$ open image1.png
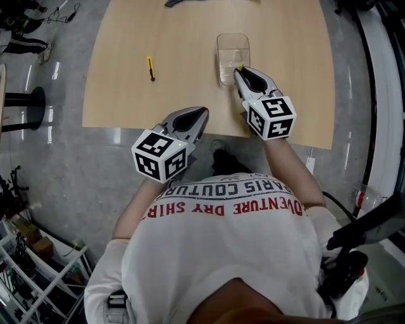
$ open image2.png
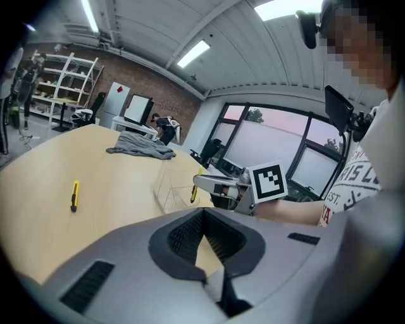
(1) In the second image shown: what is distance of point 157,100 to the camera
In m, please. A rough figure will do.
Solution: around 3.0 metres
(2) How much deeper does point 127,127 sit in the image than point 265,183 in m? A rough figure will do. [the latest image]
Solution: around 2.1 metres
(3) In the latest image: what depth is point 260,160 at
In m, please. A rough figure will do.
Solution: around 2.1 metres
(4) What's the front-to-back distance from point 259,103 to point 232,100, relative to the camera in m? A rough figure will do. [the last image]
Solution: around 0.6 metres
